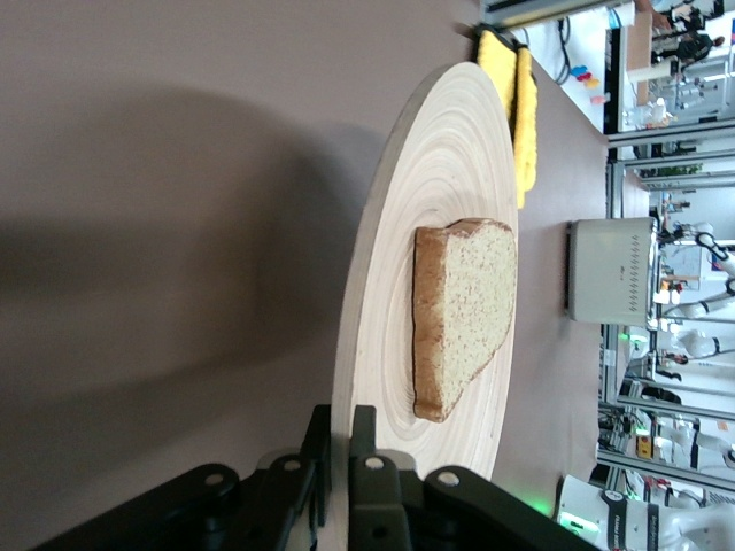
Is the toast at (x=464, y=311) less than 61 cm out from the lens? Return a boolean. True
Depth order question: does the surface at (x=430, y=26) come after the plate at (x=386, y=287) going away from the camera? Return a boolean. True
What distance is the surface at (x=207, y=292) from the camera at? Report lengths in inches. 9.5 in
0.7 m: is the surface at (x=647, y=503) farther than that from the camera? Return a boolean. True
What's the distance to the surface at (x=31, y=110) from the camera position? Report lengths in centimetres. 17.4 cm
